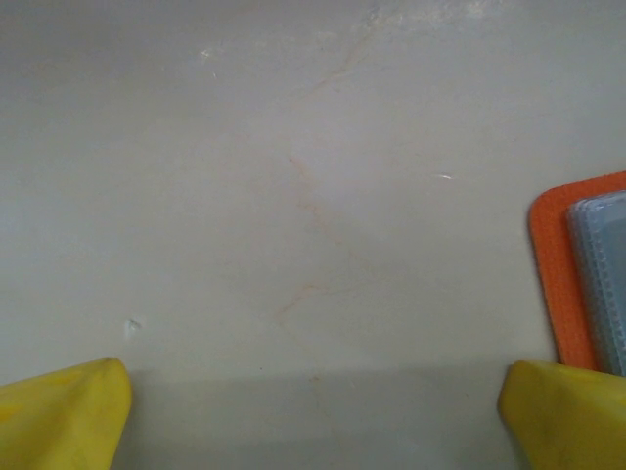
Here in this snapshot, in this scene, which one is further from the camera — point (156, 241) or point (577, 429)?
point (156, 241)

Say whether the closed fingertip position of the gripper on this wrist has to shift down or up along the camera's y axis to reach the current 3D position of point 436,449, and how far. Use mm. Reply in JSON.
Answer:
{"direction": "down", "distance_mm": 18}

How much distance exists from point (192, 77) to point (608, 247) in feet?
0.35

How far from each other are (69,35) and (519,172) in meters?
0.12

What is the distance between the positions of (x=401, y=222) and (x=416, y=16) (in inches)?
1.98

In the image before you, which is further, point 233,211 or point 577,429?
point 233,211

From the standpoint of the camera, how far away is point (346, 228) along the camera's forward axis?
9.5 cm

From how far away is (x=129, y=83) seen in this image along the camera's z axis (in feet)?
0.33

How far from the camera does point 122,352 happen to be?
0.332ft

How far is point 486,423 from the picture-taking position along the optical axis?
0.09 m

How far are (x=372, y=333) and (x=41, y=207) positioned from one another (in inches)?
3.71

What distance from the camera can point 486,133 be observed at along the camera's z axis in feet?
0.30

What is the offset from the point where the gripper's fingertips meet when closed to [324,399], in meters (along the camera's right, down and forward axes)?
(0.001, 0.006, 0.002)

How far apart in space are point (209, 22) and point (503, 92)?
0.07m

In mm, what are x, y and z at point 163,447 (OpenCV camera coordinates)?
(-39, 56, 100)

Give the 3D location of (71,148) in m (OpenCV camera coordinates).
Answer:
(-0.065, -0.023, 0.103)

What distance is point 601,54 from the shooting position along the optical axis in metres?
0.09

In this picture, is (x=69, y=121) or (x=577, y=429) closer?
(x=577, y=429)

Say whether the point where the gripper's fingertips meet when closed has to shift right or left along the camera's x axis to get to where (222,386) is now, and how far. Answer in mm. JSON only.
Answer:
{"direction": "left", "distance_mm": 25}

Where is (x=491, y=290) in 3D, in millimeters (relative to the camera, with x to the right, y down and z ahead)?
(42, 13, 91)

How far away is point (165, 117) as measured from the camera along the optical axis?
0.327 ft

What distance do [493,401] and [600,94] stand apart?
7.6cm

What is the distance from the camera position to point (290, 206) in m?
0.10

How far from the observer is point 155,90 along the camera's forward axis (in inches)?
3.94

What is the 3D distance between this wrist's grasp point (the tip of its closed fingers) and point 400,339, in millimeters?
22
